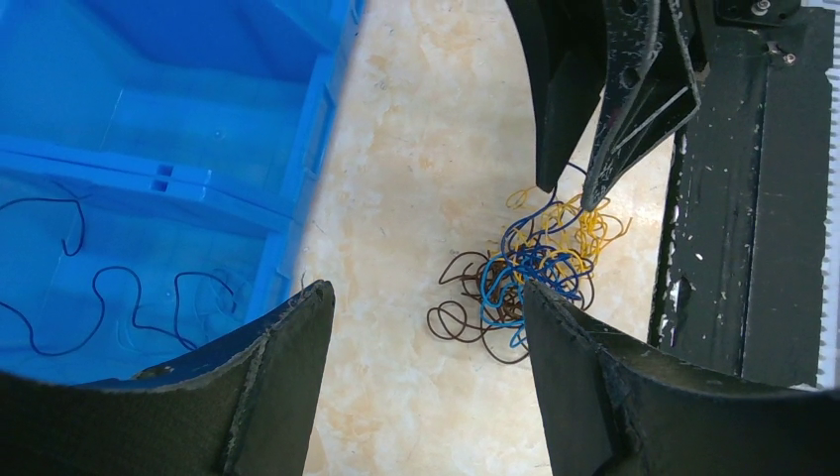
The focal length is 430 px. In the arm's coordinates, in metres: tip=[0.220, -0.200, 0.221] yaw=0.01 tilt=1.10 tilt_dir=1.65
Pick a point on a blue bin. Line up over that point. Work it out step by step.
Blue bin: pixel (170, 96)
Where the gripper would land: (461, 319)
Gap right in the picture ≈ -0.277 m
Gap up in the picture ≈ 0.211 m
Picture right, in the arm's axes = (cos(yaw), sin(yaw)) = (cos(0.01), sin(0.01)) = (1.000, 0.010)
Picture up, in the arm's axes = (-sin(yaw), cos(yaw)) = (-0.010, 1.000)
Move = gap right × picture right + gap up × picture up = -0.277 × (1.000, 0.010) + 0.211 × (-0.010, 1.000) = (-0.279, 0.208) m
New position = tip + move = (0.220, -0.200) + (-0.279, 0.208) = (-0.059, 0.008) m
Length of the move = √((-0.279)² + 0.208²) = 0.348 m
Lined up already (within 0.02 m)? 0.348 ≥ 0.02, so no
